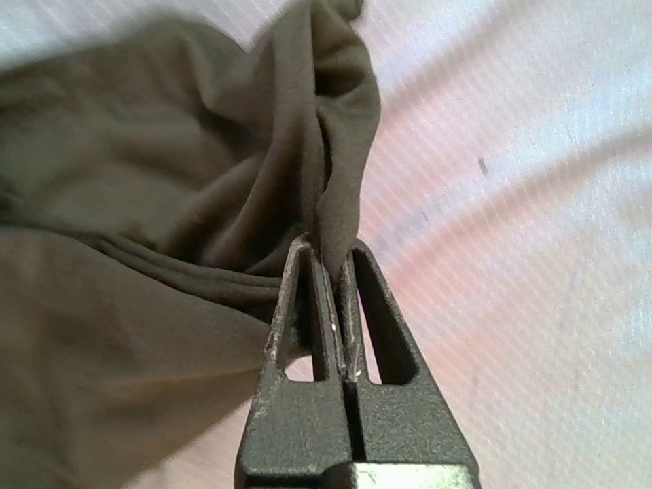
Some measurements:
From the camera, how far is the surface at (638, 422) in mm?
330mm or so.

Which is further off, the garment at (128, 204) or the surface at (634, 415)?
The surface at (634, 415) is farther.

In this picture, how far from the camera is the surface at (550, 89) in mm?
Around 288mm.

